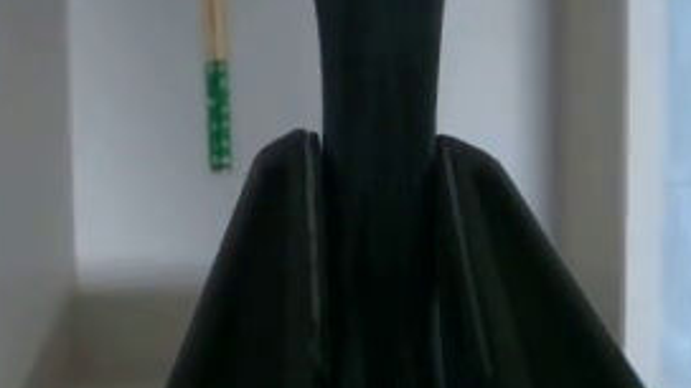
In the real scene, point (268, 3) and point (252, 13) are separated by 12 millimetres, point to point.
In the real scene, point (595, 219) and point (649, 6) are separated by 121 millimetres, point to point.
In the real scene, point (8, 361) and point (623, 150) are separated by 346 millimetres, point to point.
